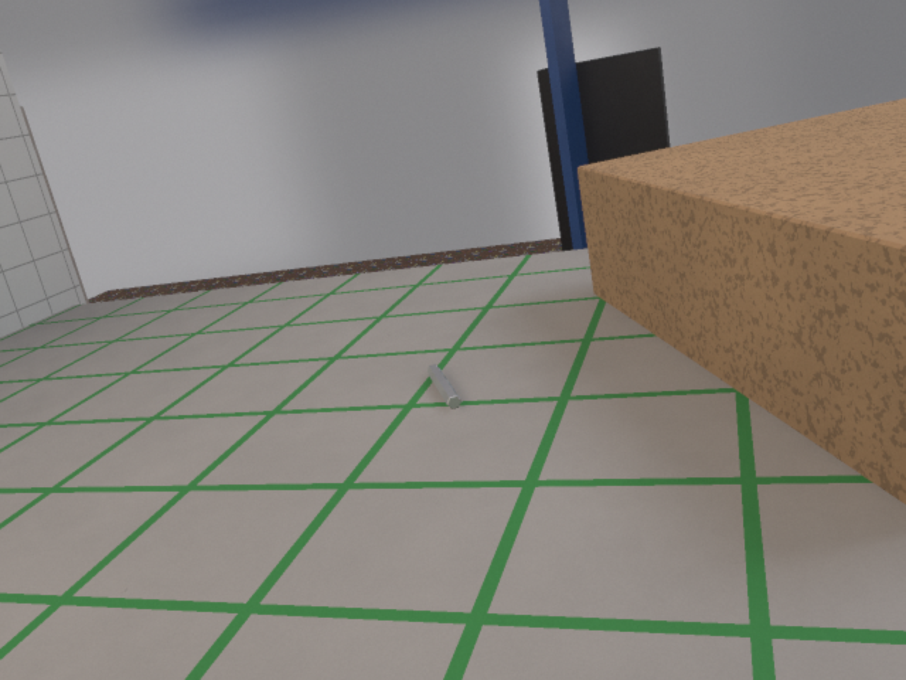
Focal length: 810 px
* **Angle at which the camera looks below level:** 18 deg
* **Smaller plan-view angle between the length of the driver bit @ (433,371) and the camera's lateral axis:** 77 deg
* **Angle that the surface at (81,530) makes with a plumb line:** 90 deg
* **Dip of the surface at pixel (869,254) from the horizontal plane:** 90 deg
